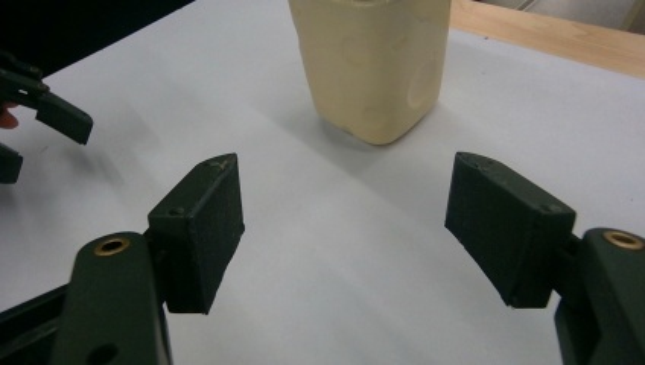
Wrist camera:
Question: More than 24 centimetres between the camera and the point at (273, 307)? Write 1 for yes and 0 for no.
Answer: 0

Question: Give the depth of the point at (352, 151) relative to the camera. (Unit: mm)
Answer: 255 millimetres.

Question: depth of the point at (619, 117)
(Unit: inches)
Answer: 9.2 inches.

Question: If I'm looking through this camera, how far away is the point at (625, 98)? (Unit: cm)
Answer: 24.5 centimetres.

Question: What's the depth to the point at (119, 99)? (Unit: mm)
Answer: 357 millimetres.

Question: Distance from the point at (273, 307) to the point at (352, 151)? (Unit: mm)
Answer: 127 millimetres.

